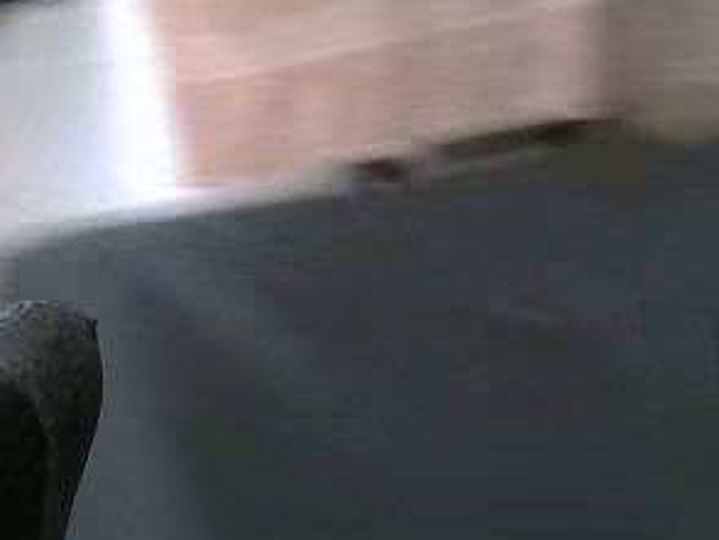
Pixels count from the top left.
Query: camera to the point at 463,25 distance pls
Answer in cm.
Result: 76.0cm
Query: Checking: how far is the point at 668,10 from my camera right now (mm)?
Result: 787mm
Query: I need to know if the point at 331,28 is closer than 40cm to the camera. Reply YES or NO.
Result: NO
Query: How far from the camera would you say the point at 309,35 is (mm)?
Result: 744mm
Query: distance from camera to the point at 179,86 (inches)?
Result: 29.6in
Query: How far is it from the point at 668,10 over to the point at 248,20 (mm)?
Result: 336mm
